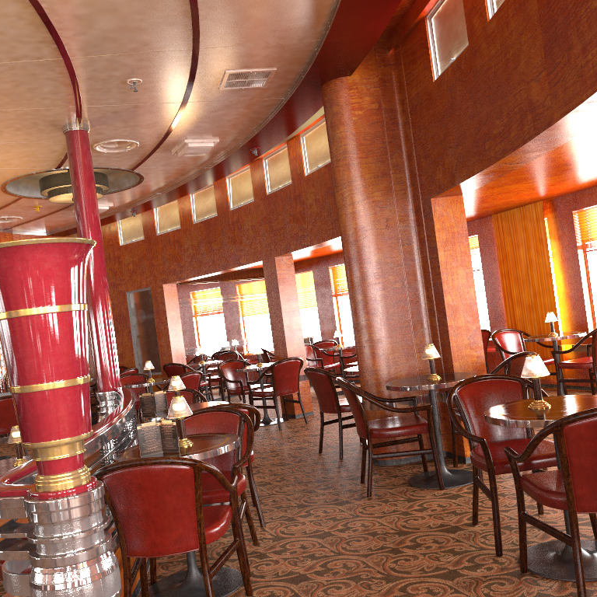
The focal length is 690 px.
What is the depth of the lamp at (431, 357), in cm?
493.1
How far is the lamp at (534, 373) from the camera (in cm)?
326.7
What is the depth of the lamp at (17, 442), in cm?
456.9
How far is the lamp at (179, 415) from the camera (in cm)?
350.4
